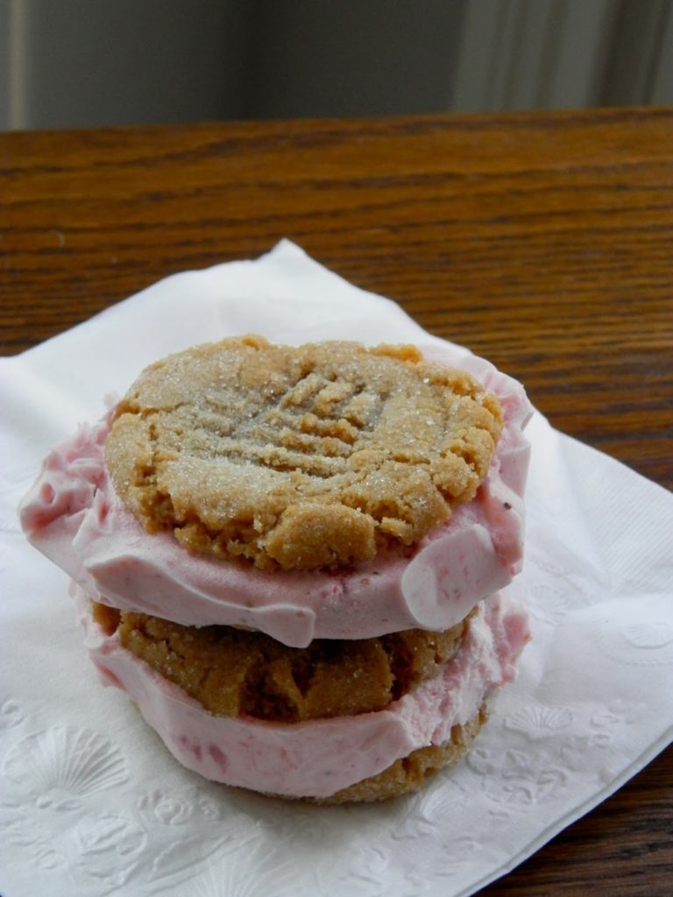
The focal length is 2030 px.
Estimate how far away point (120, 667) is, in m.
0.378
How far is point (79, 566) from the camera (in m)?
0.371
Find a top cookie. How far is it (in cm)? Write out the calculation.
Pixel: (299, 449)
Endpoints: (105, 452), (495, 441)
Size in pixels = √((495 − 105)² + (452 − 441)²) = 390 px
Actual size ≈ 7.2 cm
Depth = focal length × actual size ÷ size in pixels = 2030 × 7.2 ÷ 390 = 37.5 cm
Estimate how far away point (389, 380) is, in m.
0.396
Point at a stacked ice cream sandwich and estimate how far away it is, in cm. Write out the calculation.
Pixel: (301, 559)
Endpoints: (38, 476), (527, 631)
Size in pixels = √((527 − 38)² + (631 − 476)²) = 513 px
Actual size ≈ 9.3 cm
Depth = focal length × actual size ÷ size in pixels = 2030 × 9.3 ÷ 513 = 36.8 cm
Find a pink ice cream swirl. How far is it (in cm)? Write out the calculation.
Pixel: (286, 596)
Endpoints: (45, 553), (522, 542)
Size in pixels = √((522 − 45)² + (553 − 542)²) = 477 px
Actual size ≈ 8.5 cm
Depth = focal length × actual size ÷ size in pixels = 2030 × 8.5 ÷ 477 = 36.2 cm
